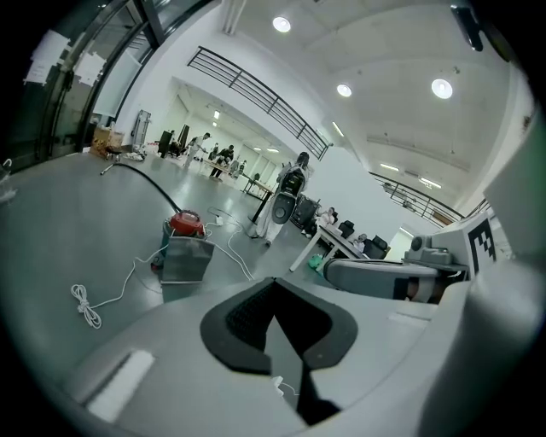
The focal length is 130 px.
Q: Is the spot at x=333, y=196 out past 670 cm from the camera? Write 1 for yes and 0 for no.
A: 0
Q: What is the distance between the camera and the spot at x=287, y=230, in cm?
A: It's about 285.5 cm away.
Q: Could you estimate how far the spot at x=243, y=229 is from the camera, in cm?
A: Close to 185.4 cm.
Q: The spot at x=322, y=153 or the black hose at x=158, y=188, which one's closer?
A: The black hose at x=158, y=188 is closer to the camera.
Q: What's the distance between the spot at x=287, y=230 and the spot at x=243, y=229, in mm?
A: Roughly 1259 mm in a straight line.
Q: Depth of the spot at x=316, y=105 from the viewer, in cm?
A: Its depth is about 325.5 cm.
